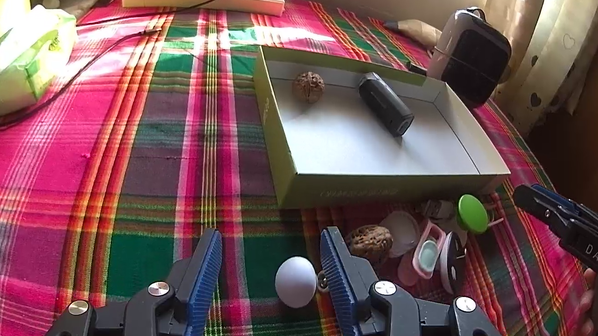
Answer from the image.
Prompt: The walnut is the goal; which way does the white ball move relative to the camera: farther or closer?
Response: farther

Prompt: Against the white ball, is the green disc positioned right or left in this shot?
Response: right

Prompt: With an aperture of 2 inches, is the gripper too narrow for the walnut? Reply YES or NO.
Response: NO.

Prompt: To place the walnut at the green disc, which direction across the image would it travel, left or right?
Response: right

